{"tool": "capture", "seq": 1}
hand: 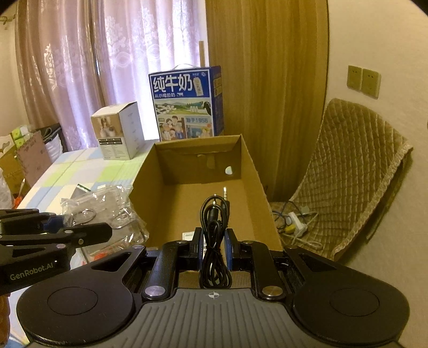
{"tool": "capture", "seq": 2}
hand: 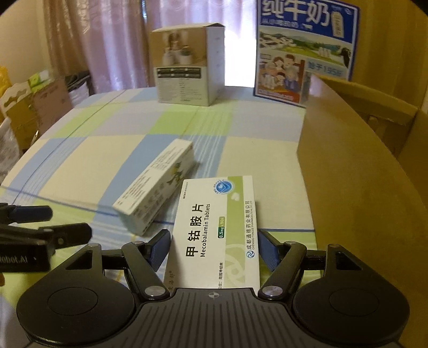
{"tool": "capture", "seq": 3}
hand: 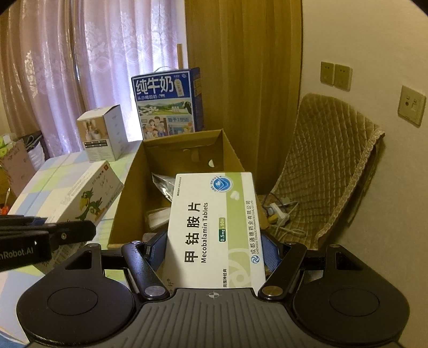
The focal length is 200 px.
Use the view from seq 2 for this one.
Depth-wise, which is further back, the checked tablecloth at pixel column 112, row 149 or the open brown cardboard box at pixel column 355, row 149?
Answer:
The checked tablecloth.
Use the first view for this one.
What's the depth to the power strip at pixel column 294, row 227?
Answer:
Roughly 749 mm.
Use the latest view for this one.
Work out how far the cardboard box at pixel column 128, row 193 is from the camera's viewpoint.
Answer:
Roughly 344 mm.
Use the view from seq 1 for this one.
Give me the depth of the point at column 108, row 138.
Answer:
Roughly 624 mm.
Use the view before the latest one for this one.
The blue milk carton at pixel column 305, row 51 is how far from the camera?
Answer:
Roughly 319 mm.
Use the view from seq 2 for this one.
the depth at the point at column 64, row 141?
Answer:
Roughly 353 mm.
